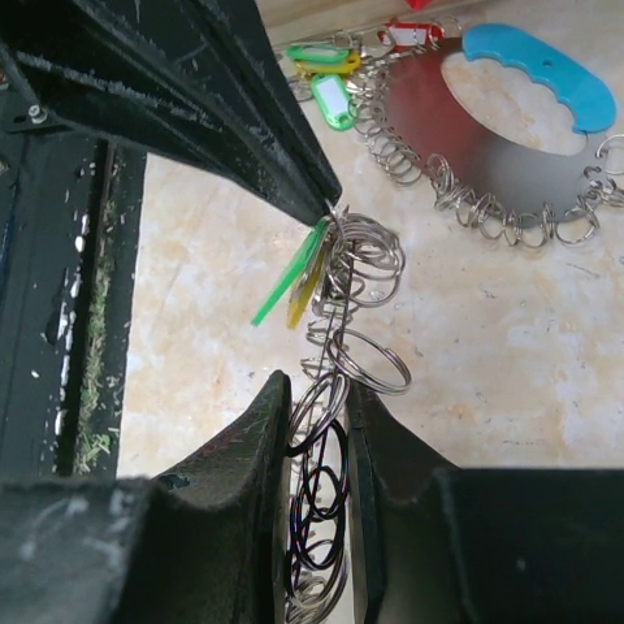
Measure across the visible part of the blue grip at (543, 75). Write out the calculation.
Real size ≈ 11.5 cm
Edges: (472, 27), (612, 121)
Size in pixels = sqrt((612 - 472)^2 + (121 - 27)^2) = 169 px
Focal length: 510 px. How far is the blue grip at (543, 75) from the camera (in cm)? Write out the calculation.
Distance = focal length * real size / size in pixels = 510 * 11.5 / 169 = 34.7 cm
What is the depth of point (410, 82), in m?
0.35
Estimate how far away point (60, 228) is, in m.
0.37
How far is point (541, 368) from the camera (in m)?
0.28
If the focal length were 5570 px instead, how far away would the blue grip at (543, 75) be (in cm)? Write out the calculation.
Distance = focal length * real size / size in pixels = 5570 * 11.5 / 169 = 379.0 cm
